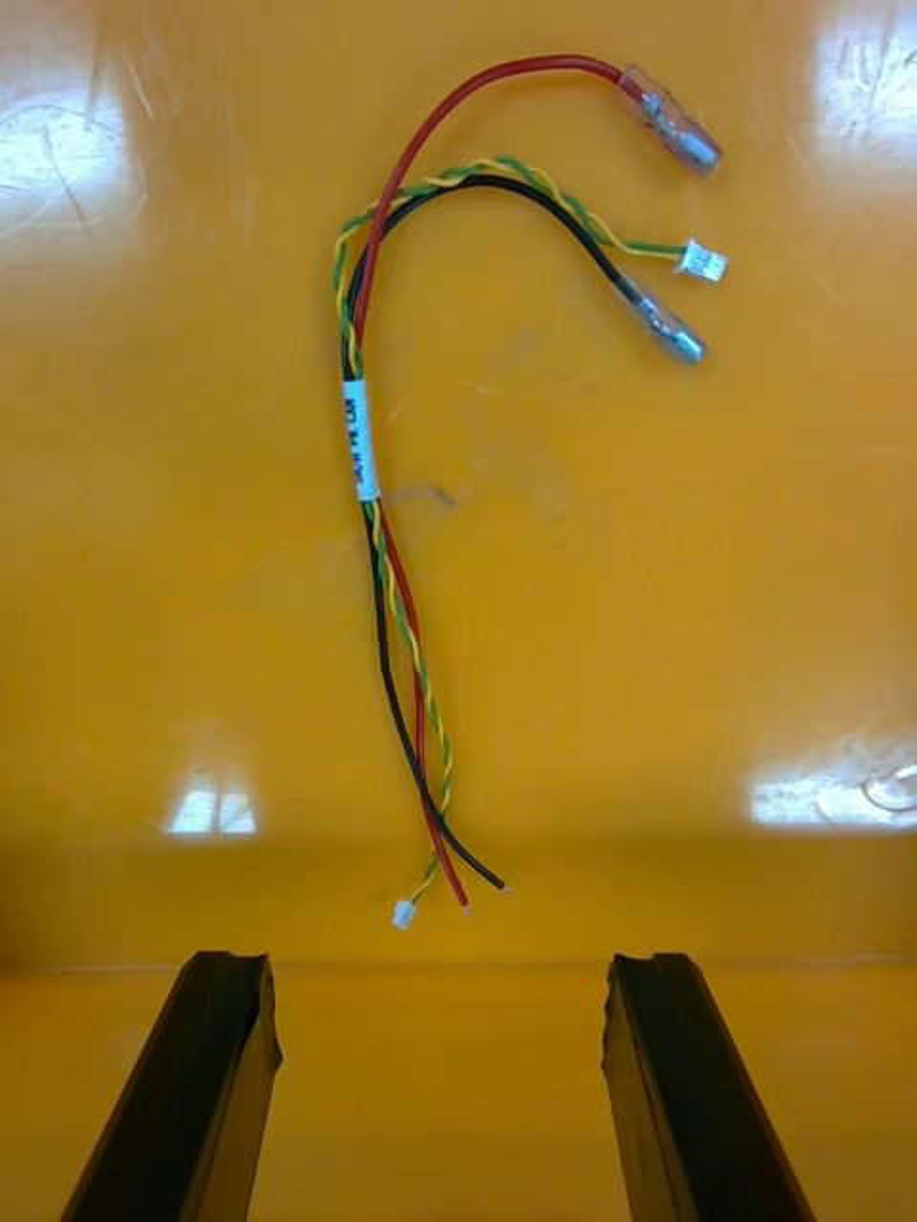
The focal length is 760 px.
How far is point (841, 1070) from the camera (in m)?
0.175
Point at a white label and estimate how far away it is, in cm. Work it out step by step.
Pixel: (354, 396)
Opposite edges: (353, 380), (368, 499)
Span in pixels = √((368 - 353)² + (499 - 380)²) = 120 px
True span ≈ 2.4 cm
Depth = focal length × true span / span in pixels = 760 × 2.4 / 120 = 15.2 cm
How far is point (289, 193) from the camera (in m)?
0.140
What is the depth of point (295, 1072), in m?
0.182
